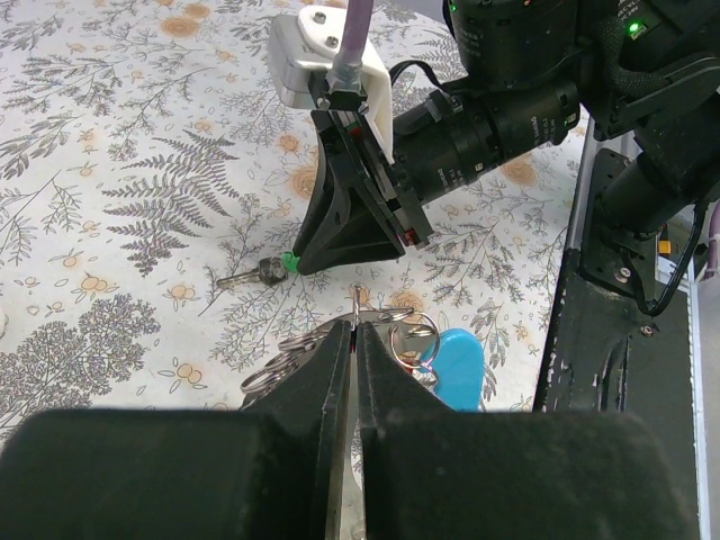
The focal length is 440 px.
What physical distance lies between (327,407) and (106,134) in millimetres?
397

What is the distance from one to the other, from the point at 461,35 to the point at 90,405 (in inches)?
11.45

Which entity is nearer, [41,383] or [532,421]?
[532,421]

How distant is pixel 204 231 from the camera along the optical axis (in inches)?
13.53

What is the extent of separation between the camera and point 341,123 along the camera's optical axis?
236 millimetres

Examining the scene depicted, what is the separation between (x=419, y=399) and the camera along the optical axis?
8.3 cm

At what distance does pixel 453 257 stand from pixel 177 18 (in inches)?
16.13

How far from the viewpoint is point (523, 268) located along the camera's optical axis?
39.0 centimetres

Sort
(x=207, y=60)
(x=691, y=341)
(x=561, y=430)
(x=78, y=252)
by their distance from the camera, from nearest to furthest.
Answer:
(x=561, y=430)
(x=78, y=252)
(x=691, y=341)
(x=207, y=60)

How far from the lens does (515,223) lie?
0.42 m

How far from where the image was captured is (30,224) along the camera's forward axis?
1.041ft

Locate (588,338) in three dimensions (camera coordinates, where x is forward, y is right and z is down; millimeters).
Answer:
(361, 188, 52)

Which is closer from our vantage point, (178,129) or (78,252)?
(78,252)

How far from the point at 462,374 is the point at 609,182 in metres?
0.37

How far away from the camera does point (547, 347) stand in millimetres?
354

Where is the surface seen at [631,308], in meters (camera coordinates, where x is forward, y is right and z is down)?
(0.385, 0.239, 0.029)

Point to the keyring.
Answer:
(410, 334)

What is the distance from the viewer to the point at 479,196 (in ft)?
1.41
